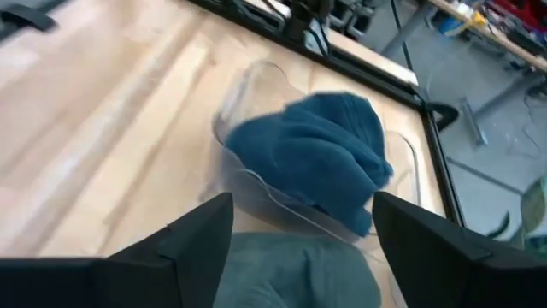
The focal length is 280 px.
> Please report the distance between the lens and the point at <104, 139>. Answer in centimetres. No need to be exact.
33 centimetres.
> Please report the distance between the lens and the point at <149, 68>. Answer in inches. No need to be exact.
17 inches.
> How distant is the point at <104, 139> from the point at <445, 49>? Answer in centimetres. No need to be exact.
425 centimetres.
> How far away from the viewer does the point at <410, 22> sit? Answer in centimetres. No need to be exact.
218 centimetres.
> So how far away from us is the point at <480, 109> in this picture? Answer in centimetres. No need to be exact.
269 centimetres.
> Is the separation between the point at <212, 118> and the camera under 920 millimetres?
Yes.
